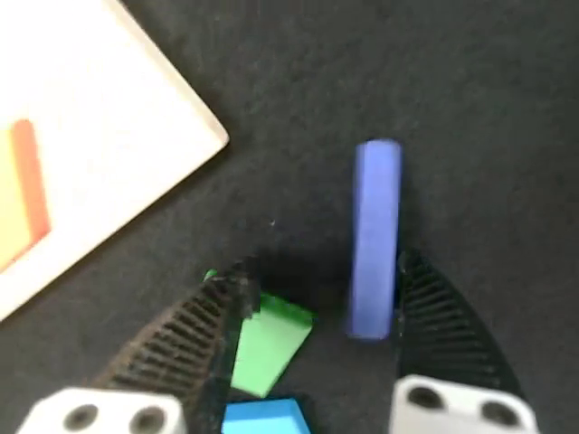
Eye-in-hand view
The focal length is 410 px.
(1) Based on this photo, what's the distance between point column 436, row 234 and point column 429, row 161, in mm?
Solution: 23mm.
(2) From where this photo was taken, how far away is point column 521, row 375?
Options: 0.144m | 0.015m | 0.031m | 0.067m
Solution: 0.144m
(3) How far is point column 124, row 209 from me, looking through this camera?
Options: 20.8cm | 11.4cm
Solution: 11.4cm
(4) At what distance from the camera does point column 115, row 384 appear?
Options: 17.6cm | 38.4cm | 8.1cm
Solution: 8.1cm
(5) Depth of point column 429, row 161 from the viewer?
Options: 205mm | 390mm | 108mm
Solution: 108mm
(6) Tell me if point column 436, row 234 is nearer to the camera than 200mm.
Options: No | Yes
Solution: Yes
